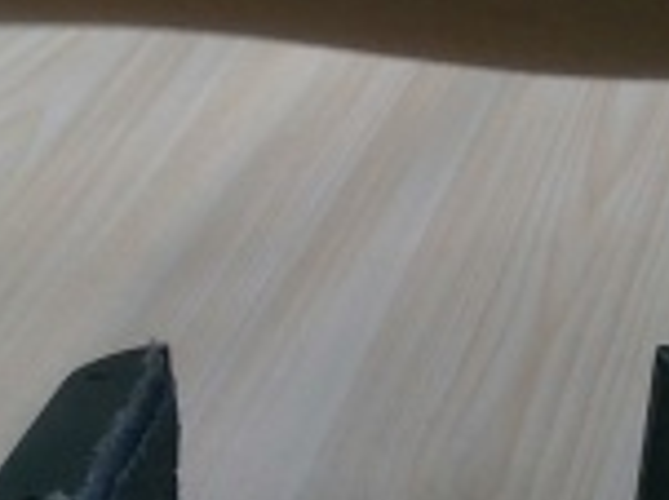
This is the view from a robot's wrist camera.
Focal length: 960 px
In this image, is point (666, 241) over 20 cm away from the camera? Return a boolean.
True
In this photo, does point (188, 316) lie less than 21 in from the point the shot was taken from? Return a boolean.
True
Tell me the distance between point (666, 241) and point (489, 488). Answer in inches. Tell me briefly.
Between point (666, 241) and point (489, 488), the distance is 3.7 in.
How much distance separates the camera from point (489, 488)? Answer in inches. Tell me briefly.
The estimated depth of point (489, 488) from the camera is 7.8 in.
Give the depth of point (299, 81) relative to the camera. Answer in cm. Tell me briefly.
From the viewpoint of this photo, point (299, 81) is 31.2 cm away.
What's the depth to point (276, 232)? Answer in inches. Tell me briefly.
In this image, the depth of point (276, 232) is roughly 10.2 in.
